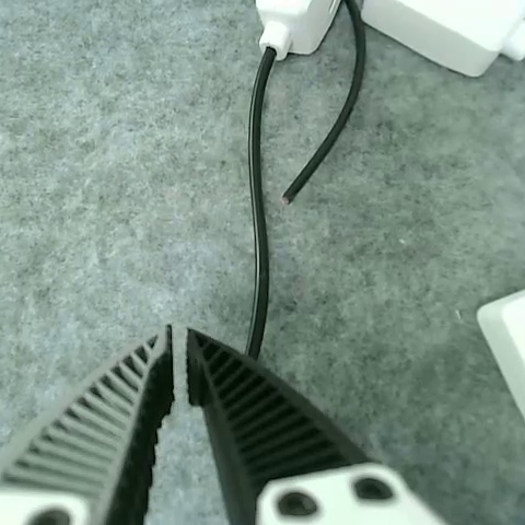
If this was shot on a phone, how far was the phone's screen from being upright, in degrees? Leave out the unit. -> 77
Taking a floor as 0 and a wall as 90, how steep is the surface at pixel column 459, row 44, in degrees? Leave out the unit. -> 90
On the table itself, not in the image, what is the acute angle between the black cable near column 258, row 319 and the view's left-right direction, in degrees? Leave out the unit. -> 88
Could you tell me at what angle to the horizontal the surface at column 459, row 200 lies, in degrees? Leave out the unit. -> 0
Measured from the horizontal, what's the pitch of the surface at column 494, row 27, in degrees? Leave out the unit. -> 21
